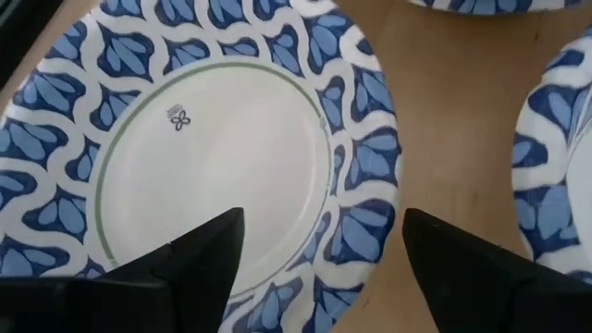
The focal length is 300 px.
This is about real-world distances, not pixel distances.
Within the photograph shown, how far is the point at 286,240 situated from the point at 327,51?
8.9 centimetres

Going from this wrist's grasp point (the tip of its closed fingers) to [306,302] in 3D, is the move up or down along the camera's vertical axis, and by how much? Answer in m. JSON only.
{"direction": "down", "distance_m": 0.022}

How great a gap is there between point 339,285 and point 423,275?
26 millimetres

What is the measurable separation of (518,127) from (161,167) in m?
0.169

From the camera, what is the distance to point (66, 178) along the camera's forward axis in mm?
154

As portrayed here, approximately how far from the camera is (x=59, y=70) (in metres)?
0.151

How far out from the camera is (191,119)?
177mm

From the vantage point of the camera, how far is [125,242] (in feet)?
0.511

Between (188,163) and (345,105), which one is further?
(188,163)

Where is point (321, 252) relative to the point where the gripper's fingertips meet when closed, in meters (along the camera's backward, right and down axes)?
(0.000, -0.002, 0.011)

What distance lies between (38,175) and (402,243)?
17.7cm

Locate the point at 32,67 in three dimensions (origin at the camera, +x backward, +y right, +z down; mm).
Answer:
(-221, -198, -76)

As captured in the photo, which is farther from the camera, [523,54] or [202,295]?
[523,54]

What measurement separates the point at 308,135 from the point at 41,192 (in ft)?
0.438

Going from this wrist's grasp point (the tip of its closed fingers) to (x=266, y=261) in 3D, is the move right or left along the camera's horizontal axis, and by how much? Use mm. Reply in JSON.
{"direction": "left", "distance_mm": 26}

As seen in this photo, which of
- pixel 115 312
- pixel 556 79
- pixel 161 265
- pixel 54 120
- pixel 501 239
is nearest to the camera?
pixel 115 312

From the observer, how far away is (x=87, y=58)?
0.156 meters

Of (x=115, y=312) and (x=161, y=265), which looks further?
(x=161, y=265)

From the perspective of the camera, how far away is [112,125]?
6.80 inches

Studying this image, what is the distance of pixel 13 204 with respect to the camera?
0.439 ft

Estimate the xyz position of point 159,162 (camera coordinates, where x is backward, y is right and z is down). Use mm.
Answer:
(-171, -80, -5)

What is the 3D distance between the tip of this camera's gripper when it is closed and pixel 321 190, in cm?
4.0

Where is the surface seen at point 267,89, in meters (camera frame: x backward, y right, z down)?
(-0.168, -0.017, -0.045)

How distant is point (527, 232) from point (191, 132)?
164mm

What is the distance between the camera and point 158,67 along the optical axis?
17.4cm

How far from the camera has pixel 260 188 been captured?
6.15 inches

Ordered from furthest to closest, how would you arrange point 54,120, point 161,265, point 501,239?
point 54,120, point 501,239, point 161,265
